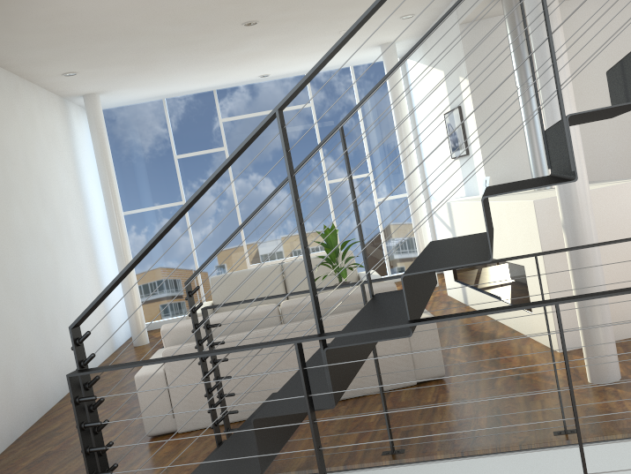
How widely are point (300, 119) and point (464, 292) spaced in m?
3.17

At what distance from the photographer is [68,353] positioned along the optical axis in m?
5.99

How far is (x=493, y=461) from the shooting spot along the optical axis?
299 centimetres

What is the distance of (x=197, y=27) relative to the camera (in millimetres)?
5564

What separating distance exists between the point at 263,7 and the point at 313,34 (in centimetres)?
123

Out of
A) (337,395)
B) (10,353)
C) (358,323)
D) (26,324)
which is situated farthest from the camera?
(26,324)

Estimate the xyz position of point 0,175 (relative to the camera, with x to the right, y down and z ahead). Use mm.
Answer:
(-2087, -409, 5271)

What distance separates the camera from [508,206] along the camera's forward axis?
4.66m

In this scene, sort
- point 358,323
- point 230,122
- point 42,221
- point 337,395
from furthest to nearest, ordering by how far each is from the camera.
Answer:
point 230,122, point 42,221, point 358,323, point 337,395

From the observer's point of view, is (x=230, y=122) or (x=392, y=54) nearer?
(x=392, y=54)

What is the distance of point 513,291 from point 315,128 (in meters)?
4.14

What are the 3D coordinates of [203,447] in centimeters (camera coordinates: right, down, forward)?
(-54, 101, 377)

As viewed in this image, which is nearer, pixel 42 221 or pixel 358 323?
pixel 358 323

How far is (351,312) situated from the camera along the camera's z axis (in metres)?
4.11

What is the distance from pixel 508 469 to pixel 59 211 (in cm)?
465

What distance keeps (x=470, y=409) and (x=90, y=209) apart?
198 inches

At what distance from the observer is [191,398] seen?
13.4 ft

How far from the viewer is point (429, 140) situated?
26.2ft

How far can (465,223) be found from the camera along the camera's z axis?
228 inches

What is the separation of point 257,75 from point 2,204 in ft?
11.4

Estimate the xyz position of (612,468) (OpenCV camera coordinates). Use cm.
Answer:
(111, 87, 289)

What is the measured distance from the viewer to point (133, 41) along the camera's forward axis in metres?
5.62

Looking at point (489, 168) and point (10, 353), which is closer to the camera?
point (10, 353)
